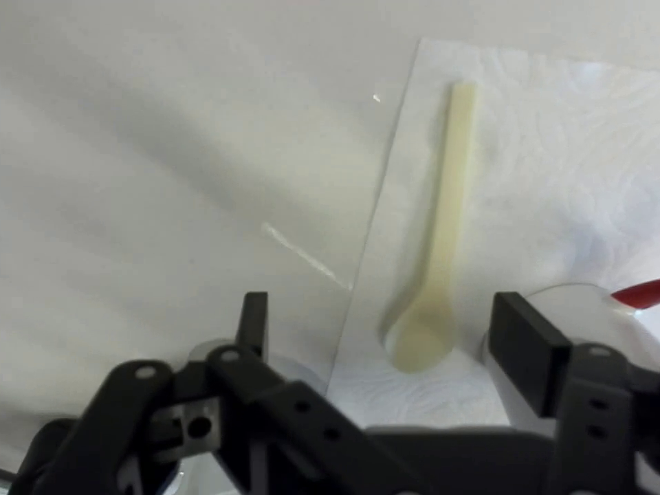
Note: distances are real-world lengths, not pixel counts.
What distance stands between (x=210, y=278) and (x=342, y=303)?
0.065 meters

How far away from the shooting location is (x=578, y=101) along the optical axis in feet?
0.649

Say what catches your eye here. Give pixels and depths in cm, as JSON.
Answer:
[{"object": "spoon", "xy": [446, 233], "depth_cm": 22.8}]

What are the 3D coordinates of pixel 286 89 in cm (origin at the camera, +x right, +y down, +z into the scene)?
(-1.6, -5.7, 18.1)

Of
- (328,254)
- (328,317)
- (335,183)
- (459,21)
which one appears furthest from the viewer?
(328,317)

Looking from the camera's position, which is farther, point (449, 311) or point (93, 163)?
point (449, 311)

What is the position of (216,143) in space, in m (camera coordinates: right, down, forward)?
(-0.044, -0.040, 0.190)

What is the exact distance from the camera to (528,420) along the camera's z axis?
22.7cm

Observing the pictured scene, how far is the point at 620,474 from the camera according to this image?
0.257 ft

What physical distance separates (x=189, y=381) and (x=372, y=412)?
20.3 cm

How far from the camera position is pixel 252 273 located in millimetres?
229

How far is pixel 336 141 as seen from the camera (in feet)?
0.643

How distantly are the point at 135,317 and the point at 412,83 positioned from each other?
0.531 feet

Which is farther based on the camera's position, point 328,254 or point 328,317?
point 328,317

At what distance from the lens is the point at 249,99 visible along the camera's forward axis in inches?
7.17

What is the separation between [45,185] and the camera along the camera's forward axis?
7.54 inches

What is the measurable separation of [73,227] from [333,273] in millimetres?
115

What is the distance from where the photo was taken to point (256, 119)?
187 millimetres
